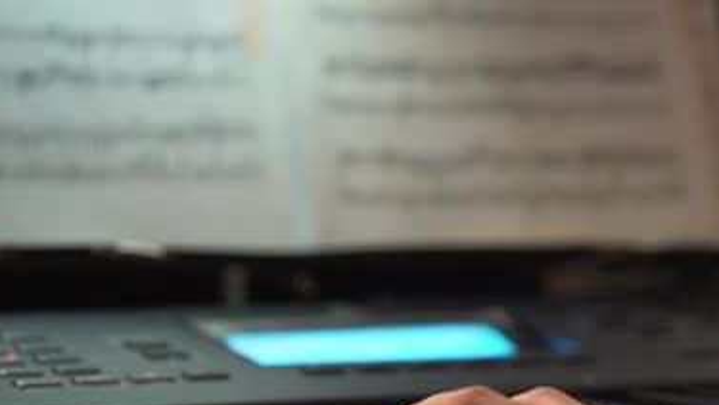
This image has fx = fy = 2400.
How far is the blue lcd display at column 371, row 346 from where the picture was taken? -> Roughly 43 in from the viewpoint.
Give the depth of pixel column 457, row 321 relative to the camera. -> Pixel column 457, row 321 sits about 46 in away.
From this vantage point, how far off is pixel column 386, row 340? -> Roughly 44 in from the viewpoint.
